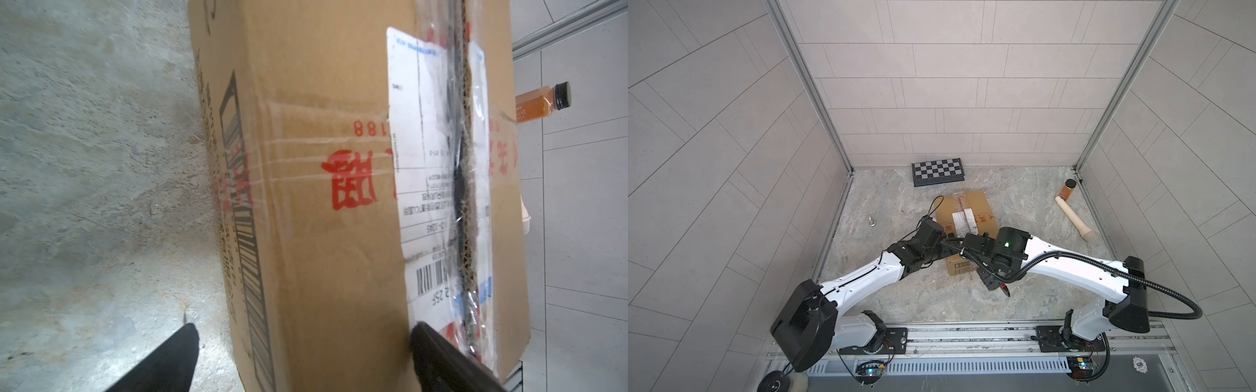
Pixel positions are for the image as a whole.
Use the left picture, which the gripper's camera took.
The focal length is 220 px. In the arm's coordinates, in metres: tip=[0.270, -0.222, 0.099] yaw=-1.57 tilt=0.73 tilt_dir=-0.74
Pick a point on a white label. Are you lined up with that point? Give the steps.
White label: pixel (423, 170)
Spot straight below the gripper: (300, 336)
Gap right in the picture ≈ 0.047 m
Gap up in the picture ≈ 0.066 m
Picture right, in the arm's axes = (cos(yaw), sin(yaw)) = (cos(-1.57), sin(-1.57)) = (0.001, -1.000)
Picture up, in the arm's axes = (-sin(yaw), cos(yaw)) = (1.000, 0.001)
Move = gap right × picture right + gap up × picture up = 0.047 × (0.001, -1.000) + 0.066 × (1.000, 0.001) = (0.066, -0.047) m
Goal = tip + move = (0.270, -0.222) + (0.066, -0.047) = (0.336, -0.269) m
Length of the move = √(0.066² + (-0.047)²) = 0.081 m
Lined up (within 0.02 m)? 0.081 ≥ 0.02, so no
